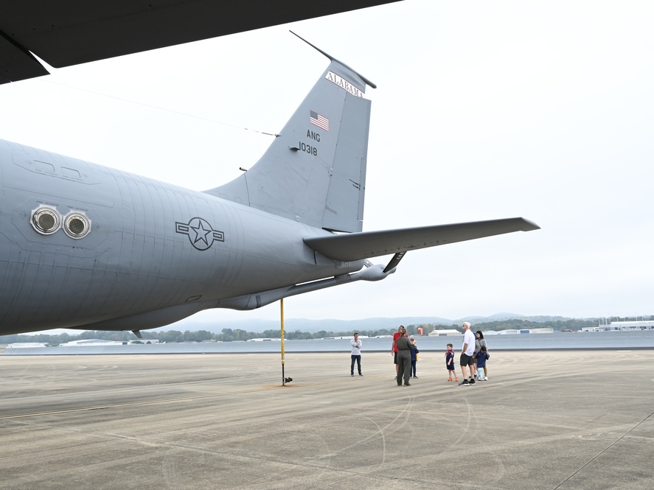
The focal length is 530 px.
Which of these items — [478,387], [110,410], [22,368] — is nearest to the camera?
[110,410]

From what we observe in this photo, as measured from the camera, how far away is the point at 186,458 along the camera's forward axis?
5.58 metres

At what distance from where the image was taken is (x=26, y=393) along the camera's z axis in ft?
46.7

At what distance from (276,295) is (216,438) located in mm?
6463

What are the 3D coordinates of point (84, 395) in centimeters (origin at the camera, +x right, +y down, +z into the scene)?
(-609, 377, 1322)

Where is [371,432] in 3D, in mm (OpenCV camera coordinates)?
(577, 2458, 6937)

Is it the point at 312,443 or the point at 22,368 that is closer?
the point at 312,443

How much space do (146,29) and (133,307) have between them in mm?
7010

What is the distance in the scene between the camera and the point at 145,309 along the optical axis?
33.8ft

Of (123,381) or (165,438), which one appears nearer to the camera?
(165,438)

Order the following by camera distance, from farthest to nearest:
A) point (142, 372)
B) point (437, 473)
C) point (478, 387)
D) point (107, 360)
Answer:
point (107, 360), point (142, 372), point (478, 387), point (437, 473)

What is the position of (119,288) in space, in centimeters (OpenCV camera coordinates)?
(-367, 77, 930)

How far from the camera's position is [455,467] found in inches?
202

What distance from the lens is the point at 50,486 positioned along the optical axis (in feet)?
15.2

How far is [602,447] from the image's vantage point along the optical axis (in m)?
5.87

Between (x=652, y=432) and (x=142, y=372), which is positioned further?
(x=142, y=372)

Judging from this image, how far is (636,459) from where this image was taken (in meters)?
5.33

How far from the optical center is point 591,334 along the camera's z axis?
38871mm

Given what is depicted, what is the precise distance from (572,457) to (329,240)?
7890 mm

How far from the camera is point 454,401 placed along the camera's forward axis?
33.4ft

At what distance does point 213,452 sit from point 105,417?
12.7ft

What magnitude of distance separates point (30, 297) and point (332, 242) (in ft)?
21.5

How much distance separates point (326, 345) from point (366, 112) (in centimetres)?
3861
